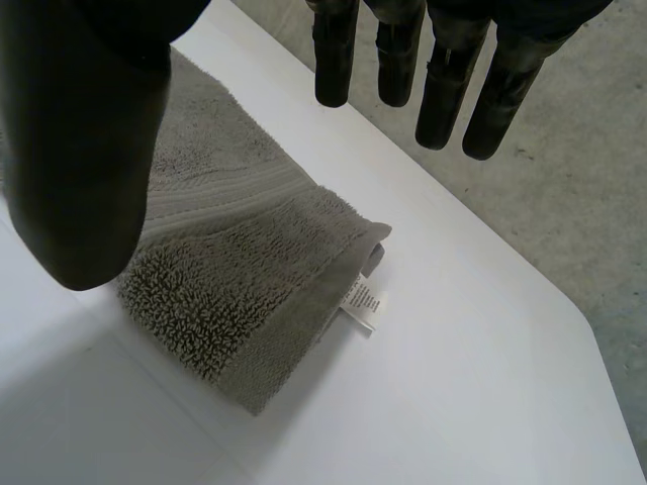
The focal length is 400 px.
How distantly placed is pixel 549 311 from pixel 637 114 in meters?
0.27

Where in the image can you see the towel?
(234,262)

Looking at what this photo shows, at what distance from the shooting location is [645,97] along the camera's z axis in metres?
0.48

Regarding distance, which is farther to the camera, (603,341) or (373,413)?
(603,341)

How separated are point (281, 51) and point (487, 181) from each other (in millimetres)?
373

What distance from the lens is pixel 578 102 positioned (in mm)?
511

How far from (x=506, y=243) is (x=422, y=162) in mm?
177

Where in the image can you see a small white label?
(364, 302)

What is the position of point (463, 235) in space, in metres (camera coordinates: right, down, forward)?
(0.190, -0.004, 0.527)

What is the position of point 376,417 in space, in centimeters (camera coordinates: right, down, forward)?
(3.6, 11.5, 25.6)

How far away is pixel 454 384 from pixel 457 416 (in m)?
0.03

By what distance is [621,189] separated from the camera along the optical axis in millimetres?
522

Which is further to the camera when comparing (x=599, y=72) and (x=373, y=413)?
(x=599, y=72)

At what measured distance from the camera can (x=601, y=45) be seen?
1.589 feet

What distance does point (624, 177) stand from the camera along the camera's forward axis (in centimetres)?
51.6

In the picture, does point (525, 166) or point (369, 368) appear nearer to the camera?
point (369, 368)

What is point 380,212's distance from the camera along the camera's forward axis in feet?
1.48

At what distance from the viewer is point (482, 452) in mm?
283

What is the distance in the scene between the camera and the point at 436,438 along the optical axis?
10.58 inches
